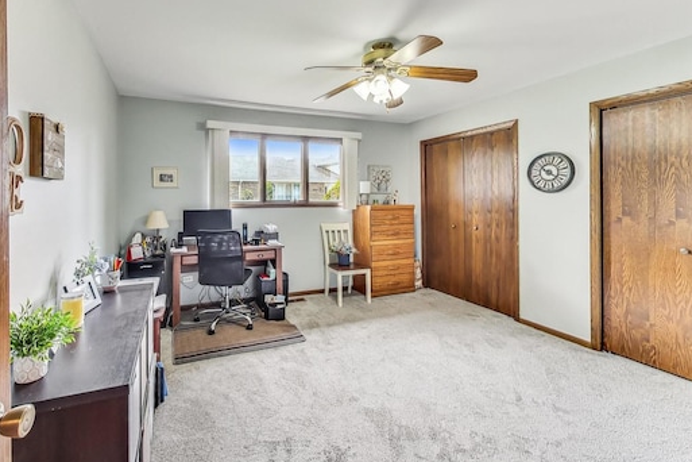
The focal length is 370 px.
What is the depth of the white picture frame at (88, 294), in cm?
188.9
